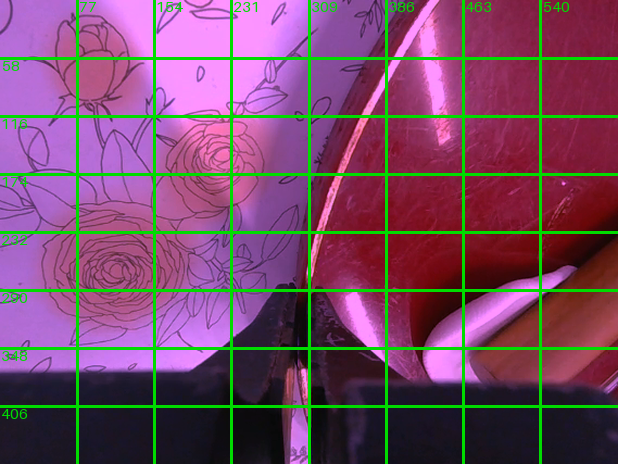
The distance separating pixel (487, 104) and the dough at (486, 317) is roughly 3.2 inches.
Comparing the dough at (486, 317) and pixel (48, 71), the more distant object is the dough at (486, 317).
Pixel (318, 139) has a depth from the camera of 5.5 inches.
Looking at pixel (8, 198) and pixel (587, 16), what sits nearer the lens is pixel (8, 198).
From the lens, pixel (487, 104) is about 5.8 inches away.
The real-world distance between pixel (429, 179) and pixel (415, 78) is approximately 1.3 inches.
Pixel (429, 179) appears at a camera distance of 6.0 inches.
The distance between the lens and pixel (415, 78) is 5.3 inches.
